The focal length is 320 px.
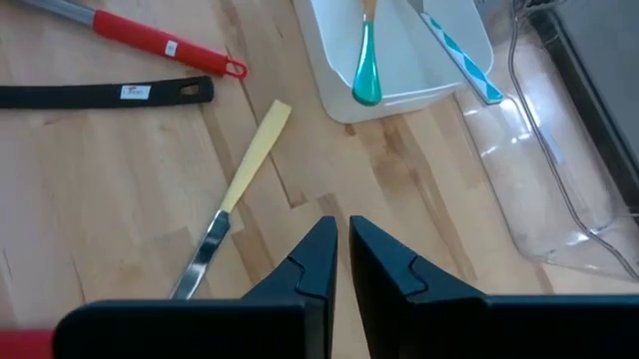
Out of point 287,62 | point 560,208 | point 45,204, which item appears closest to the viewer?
point 45,204

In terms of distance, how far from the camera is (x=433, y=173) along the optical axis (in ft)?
1.077

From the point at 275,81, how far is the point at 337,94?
0.077m

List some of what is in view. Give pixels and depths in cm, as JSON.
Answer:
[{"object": "teal spoon", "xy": [366, 69], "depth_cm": 24.3}, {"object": "cream-handled knife", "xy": [245, 164], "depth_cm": 28.6}]

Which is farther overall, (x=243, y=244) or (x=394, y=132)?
(x=394, y=132)

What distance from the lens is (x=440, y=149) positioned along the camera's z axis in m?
0.335

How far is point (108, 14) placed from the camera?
0.276 meters

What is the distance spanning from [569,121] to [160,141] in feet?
1.452

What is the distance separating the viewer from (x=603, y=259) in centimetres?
34.7

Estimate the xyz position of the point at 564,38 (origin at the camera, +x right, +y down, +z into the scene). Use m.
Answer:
(0.288, -0.162, 0.375)

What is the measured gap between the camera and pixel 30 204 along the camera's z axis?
0.253 metres

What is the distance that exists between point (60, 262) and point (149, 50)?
0.190 meters

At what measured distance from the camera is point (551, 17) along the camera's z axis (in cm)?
37.7

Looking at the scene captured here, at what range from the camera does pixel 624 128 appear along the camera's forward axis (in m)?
0.366

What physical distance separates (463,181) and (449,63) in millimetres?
124

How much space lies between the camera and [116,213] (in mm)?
265

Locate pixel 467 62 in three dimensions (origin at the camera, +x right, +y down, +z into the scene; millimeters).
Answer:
(120, -92, 258)
